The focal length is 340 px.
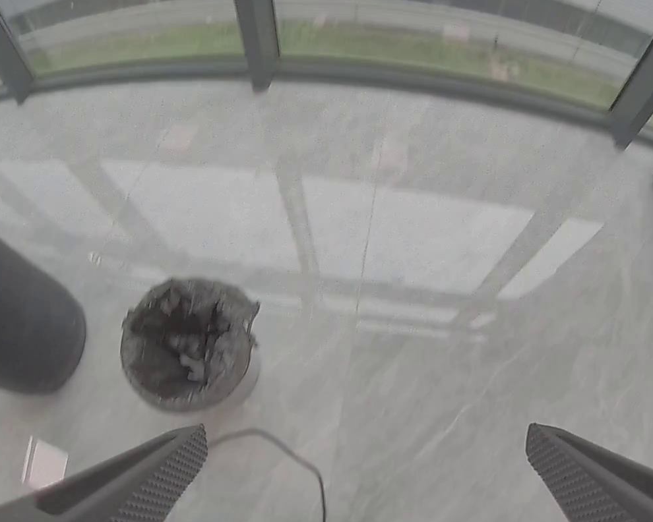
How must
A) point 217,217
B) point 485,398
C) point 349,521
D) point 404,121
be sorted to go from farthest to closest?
point 404,121 → point 217,217 → point 485,398 → point 349,521

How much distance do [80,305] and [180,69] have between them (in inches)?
41.03

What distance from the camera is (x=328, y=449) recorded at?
686mm

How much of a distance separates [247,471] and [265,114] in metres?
1.117

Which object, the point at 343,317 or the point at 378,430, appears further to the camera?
the point at 343,317

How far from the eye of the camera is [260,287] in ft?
2.877

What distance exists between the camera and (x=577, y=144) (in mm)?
1070

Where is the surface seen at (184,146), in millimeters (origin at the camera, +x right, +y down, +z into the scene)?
(-506, -400, 1142)

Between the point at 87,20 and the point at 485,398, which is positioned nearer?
the point at 485,398

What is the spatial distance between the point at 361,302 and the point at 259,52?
0.960 m

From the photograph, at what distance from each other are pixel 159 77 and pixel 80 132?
0.418 meters

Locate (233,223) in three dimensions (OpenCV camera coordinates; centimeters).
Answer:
(-26.9, -10.7, 97.5)

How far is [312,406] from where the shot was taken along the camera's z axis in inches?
28.78

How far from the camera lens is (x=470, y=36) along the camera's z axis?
103.1cm

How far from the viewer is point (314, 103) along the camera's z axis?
120.6cm

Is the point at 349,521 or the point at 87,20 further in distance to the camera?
the point at 87,20

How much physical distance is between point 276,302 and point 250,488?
0.435 metres

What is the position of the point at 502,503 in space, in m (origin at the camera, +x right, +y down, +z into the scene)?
(0.374, 0.533, 0.592)

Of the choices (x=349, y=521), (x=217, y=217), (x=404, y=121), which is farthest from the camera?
(x=404, y=121)

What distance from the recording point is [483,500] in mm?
601

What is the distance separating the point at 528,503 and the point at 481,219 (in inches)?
29.61

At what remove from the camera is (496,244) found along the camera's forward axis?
2.925ft

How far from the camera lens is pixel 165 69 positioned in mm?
1320
